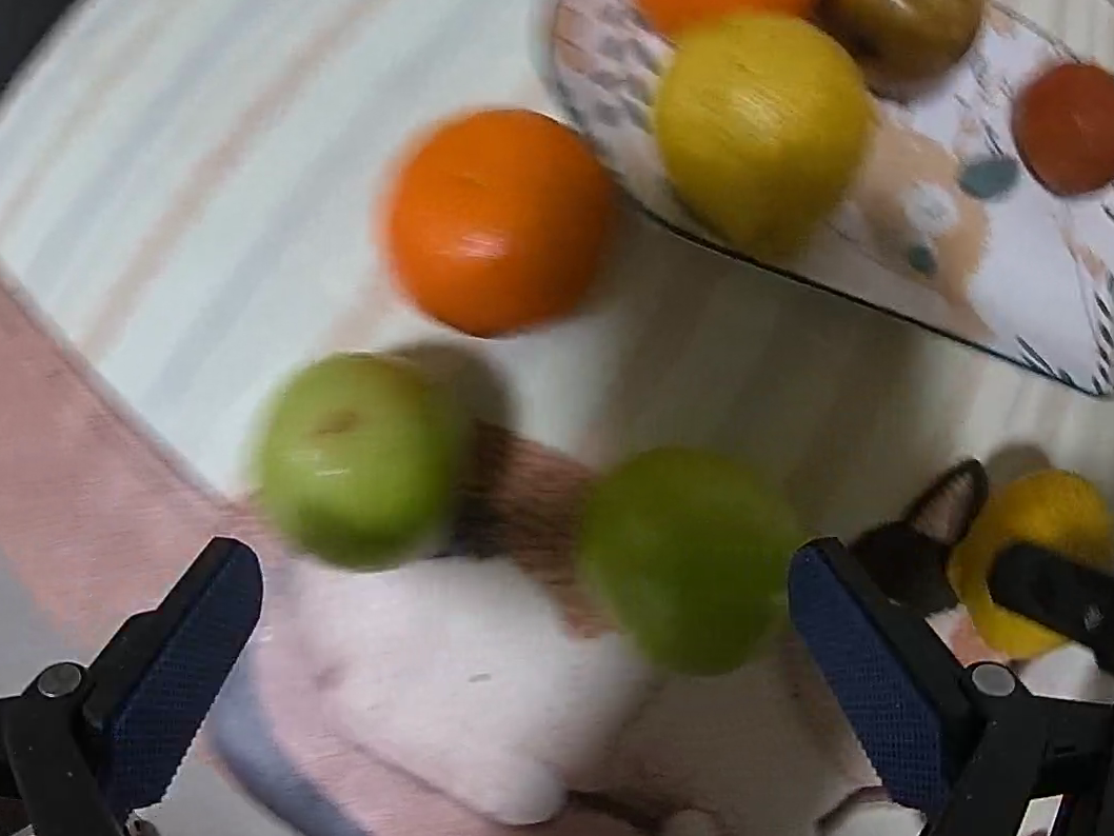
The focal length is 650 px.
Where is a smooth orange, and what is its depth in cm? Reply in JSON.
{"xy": [502, 205], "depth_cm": 15.1}
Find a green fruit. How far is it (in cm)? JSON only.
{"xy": [689, 542], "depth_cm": 13.6}
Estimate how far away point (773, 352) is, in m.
0.191
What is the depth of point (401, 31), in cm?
21.5
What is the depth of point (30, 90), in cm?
21.8
